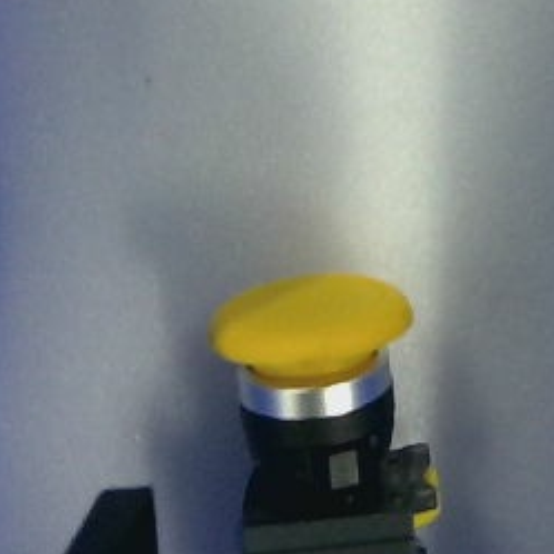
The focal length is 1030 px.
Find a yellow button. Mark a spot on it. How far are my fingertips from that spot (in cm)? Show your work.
Where the fingertips would meet: at (465, 508), depth: about 16.0 cm
Yellow button: at (303, 330), depth: about 19.0 cm
Forward = object depth - fingertip depth = 19.0 - 16.0 = 3.0 cm
Right of the fingertips: about -2.8 cm
Down from the fingertips: about -2.2 cm
Total distance = sqrt(forward^2 + right^2 + down^2) = sqrt(3.0^2 + (-2.8)^2 + (-2.2)^2) = 4.7 cm
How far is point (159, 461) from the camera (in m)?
0.218
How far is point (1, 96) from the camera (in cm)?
20.9
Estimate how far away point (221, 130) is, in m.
0.212
